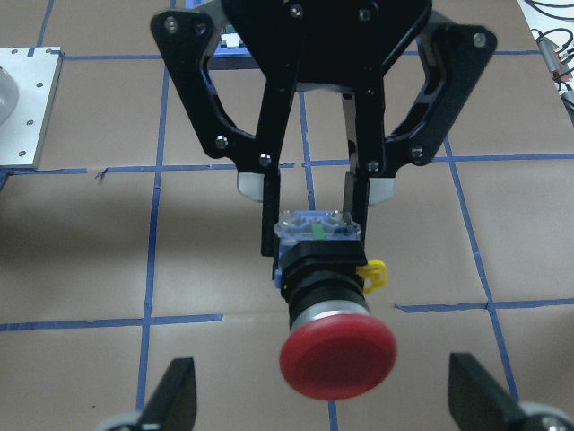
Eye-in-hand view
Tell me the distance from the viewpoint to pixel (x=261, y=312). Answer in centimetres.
57.3 cm.
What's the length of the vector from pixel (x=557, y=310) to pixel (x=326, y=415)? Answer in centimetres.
It's about 35.8 cm.
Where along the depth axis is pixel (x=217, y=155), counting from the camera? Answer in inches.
Estimated at 7.3 in.
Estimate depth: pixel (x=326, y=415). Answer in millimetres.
Around 521 mm.
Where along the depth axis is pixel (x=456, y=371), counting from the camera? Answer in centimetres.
About 13.8 cm from the camera.
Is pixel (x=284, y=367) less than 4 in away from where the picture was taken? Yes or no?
no
